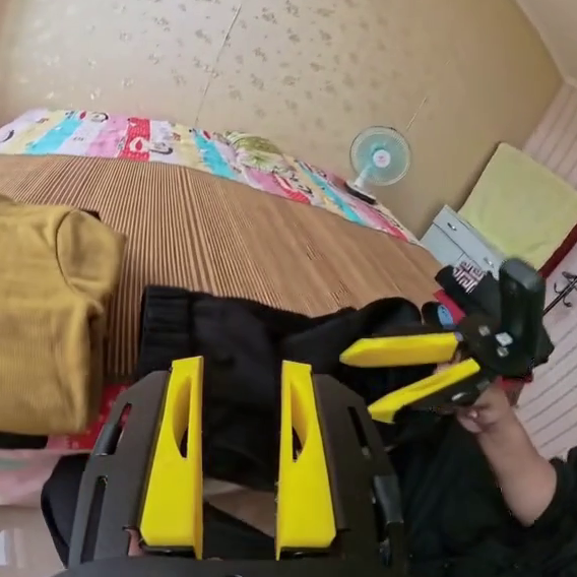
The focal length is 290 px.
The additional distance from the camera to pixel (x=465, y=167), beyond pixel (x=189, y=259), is 1846 millimetres.
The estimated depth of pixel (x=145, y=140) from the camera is 1116 millimetres.
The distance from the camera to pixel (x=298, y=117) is 1801 millimetres.
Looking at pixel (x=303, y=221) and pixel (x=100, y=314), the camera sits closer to pixel (x=100, y=314).
